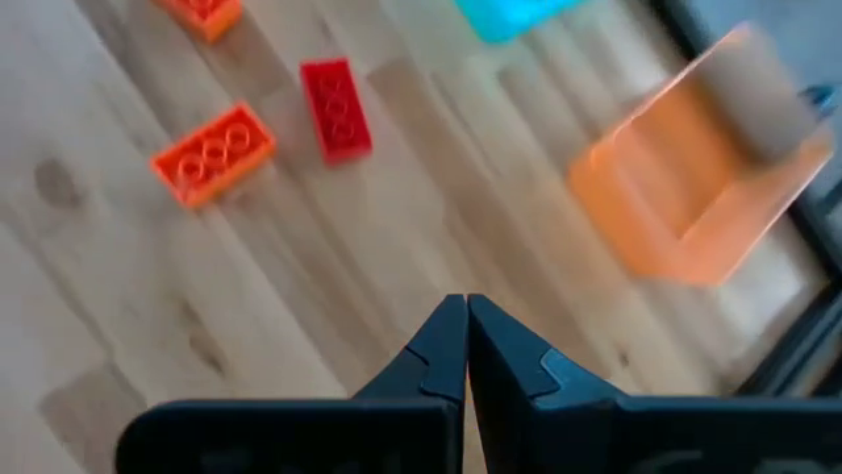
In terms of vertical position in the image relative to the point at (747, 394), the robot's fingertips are further up.
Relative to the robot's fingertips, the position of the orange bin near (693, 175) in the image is higher.
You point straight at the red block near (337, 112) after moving 2.8 inches to the left and 1.4 inches up.
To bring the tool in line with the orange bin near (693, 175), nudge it right.
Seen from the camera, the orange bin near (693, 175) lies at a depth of 14.8 inches.
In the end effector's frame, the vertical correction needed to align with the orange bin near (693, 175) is 1.0 inches down.
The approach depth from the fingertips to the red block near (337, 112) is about 7.6 inches.
